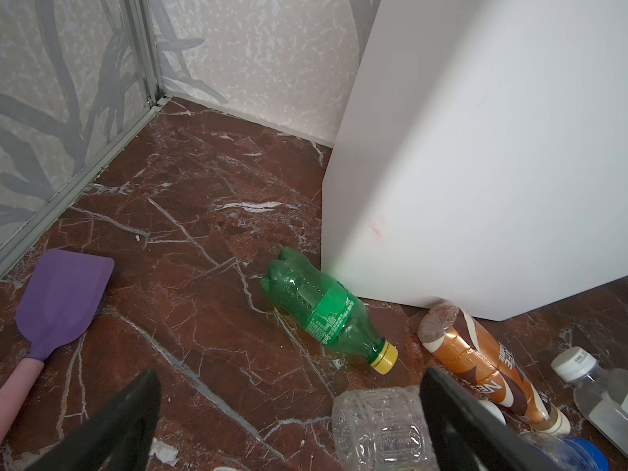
(1) For this image, is the point at x=310, y=433 less than 34 cm away from the camera? Answer yes or no.
Solution: Yes.
(2) Please report the distance between the lens and the point at x=457, y=217.
Solution: 21.9 cm.
(3) The point at x=149, y=46 further away than the point at x=182, y=289? Answer yes or no.
Solution: Yes.
(4) How long would a straight line from the point at x=182, y=289 to the point at x=283, y=298 be?
Solution: 12.2 cm.
(5) Taking depth into account, what's the distance between the point at x=310, y=433 and the point at x=448, y=338?
Solution: 16.9 cm.
(6) Looking at this photo, what's the depth of the point at x=354, y=344?
Solution: 27.3 cm.
